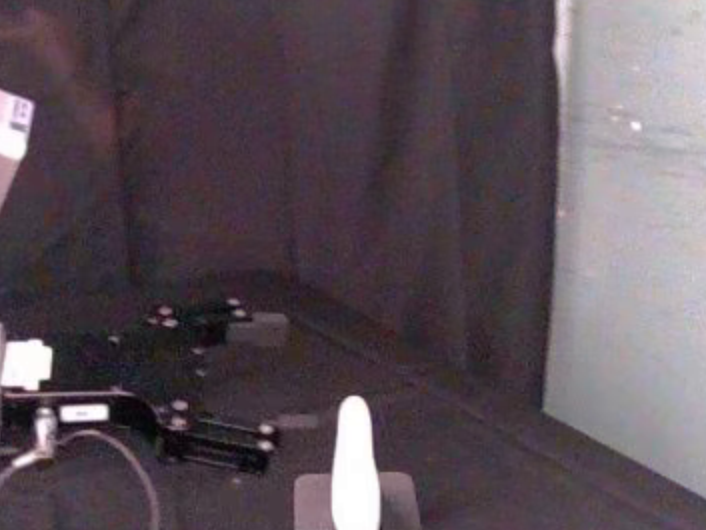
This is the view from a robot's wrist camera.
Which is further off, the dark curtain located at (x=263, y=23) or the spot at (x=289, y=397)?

dark curtain located at (x=263, y=23)

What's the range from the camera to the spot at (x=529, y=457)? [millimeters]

558

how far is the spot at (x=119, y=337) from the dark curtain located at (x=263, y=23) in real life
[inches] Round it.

20

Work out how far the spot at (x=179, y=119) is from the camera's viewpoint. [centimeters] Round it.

84

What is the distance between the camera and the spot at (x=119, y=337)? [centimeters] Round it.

41

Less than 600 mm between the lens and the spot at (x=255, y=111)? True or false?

False.

